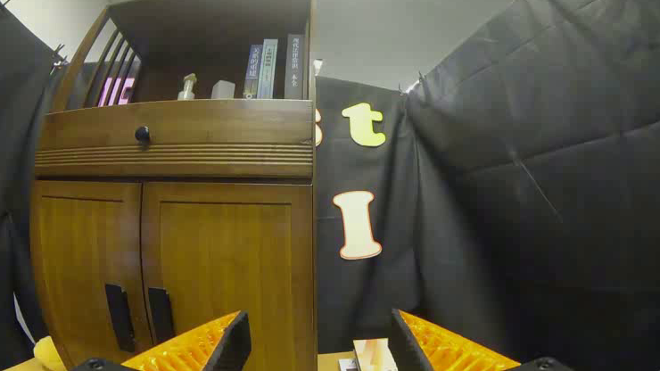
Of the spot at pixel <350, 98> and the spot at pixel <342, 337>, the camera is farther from the spot at pixel <350, 98>.
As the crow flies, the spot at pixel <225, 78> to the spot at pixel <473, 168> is eighty-five centimetres.
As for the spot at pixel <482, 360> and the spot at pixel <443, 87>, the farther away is the spot at pixel <443, 87>.
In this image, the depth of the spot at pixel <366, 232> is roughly one hundred fifteen centimetres.
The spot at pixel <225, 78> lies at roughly seventy-seven centimetres from the camera.
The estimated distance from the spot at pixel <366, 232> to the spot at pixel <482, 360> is one hundred eight centimetres.
